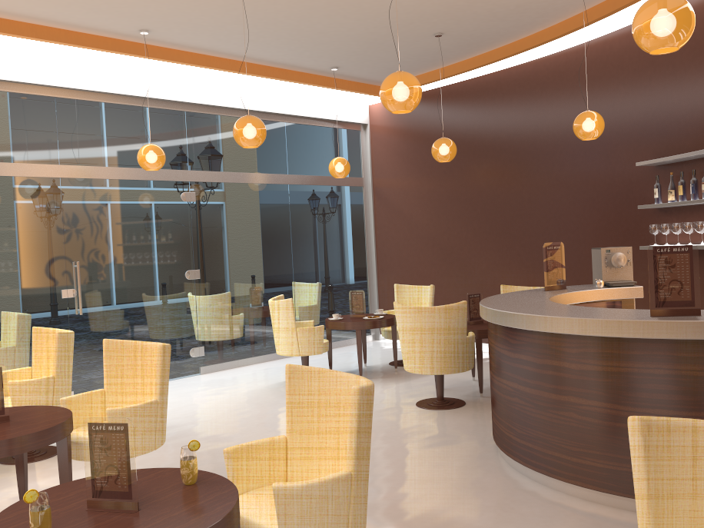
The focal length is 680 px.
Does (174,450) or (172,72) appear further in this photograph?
(172,72)

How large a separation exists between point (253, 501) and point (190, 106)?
6.68 metres

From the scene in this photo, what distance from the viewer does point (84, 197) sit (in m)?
7.79

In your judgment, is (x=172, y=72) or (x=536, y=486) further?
(x=172, y=72)

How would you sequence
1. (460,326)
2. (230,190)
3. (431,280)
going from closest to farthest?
1. (460,326)
2. (230,190)
3. (431,280)

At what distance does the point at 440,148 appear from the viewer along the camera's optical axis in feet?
25.9

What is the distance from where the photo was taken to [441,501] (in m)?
4.16

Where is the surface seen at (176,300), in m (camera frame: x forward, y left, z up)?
(8.60, 2.22, -0.46)

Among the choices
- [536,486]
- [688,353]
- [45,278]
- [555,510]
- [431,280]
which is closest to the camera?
[688,353]

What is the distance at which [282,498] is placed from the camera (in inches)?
104

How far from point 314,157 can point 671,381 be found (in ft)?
24.0

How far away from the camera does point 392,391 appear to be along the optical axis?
7.26 m

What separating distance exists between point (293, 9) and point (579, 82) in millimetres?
3510

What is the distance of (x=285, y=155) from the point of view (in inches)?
388

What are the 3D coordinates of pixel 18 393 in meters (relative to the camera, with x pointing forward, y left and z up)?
(5.25, 2.56, -0.99)

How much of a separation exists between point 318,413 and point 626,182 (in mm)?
5547

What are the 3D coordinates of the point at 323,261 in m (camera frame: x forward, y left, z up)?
(10.35, 0.43, 0.04)

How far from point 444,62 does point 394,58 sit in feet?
2.56

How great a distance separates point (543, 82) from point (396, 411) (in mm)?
4663

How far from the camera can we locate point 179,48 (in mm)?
8027

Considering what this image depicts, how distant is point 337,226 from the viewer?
1056cm

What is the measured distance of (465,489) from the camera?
14.3 ft

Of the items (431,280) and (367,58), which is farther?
(431,280)
